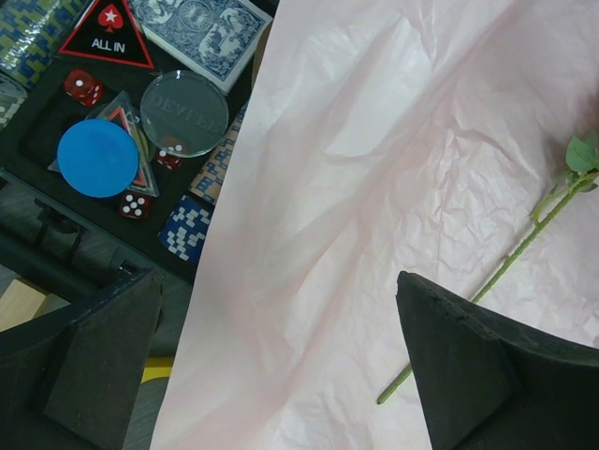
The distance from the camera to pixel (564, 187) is four hundred four millimetres.
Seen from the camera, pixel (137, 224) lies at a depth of two hundred sixty-six millimetres.
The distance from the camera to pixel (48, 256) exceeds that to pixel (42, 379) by two hundred five millimetres.
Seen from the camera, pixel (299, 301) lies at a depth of two hundred ninety-one millimetres.
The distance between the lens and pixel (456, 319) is ninety-nine millimetres.
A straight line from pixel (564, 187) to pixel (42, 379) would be four hundred fifty-seven millimetres long.
